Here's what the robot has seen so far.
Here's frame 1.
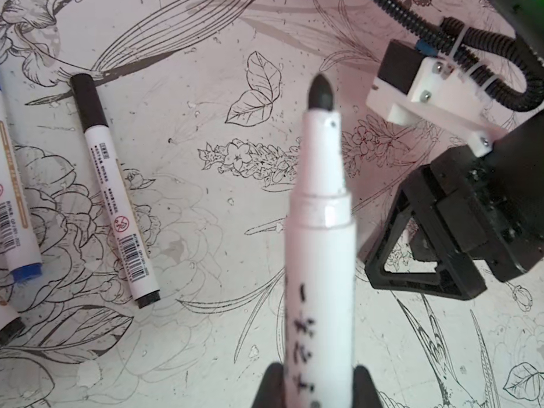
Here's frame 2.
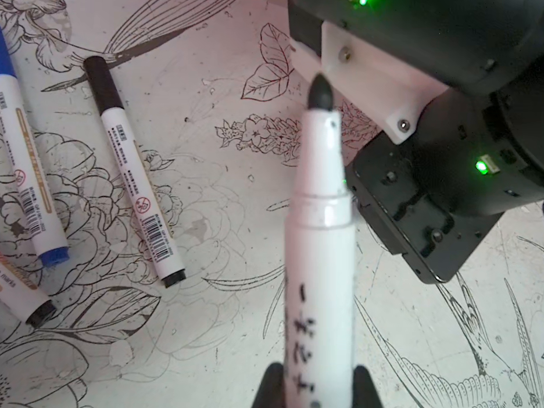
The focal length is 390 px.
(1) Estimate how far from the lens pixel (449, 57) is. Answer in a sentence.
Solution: The z-distance from the camera to pixel (449, 57) is 3.7in.
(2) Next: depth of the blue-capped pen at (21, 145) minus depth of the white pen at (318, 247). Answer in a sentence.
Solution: The depth of the blue-capped pen at (21, 145) exceeds that of the white pen at (318, 247) by 6.2in.
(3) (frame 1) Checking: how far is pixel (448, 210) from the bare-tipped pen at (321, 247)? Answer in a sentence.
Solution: As the crow flies, pixel (448, 210) to the bare-tipped pen at (321, 247) is 5.9in.
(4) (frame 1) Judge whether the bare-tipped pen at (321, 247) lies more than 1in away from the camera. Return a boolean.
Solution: True
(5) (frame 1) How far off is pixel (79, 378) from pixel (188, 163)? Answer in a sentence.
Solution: The estimated distance from pixel (79, 378) to pixel (188, 163) is 4.9in.
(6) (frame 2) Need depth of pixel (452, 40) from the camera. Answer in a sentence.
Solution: The depth of pixel (452, 40) is 3.6in.
